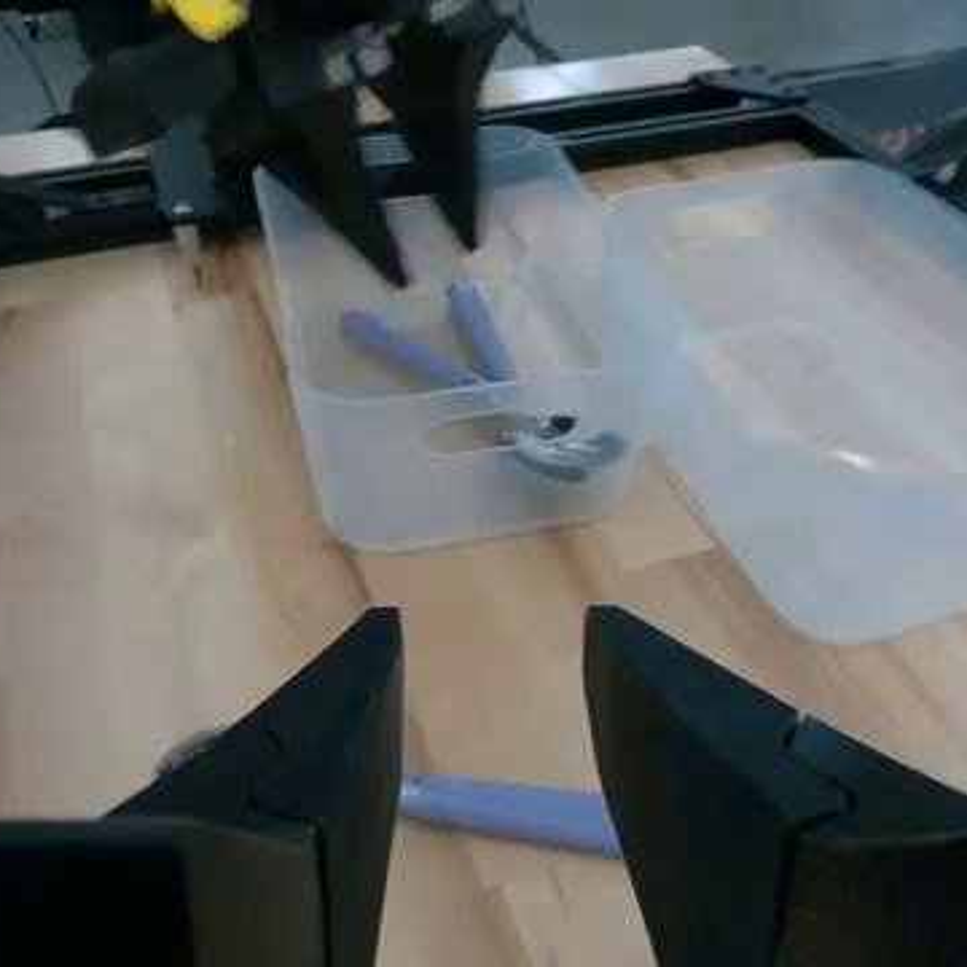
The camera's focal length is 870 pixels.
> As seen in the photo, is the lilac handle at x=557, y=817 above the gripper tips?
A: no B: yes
A
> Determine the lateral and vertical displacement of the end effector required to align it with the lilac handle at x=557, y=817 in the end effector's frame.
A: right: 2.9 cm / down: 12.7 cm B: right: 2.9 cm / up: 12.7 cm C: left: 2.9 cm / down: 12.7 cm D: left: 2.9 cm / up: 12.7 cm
A
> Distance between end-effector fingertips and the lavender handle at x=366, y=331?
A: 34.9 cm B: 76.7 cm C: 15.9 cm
A
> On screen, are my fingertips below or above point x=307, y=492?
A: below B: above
A
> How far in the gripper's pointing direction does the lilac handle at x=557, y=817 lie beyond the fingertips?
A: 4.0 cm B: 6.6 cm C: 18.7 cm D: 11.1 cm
D
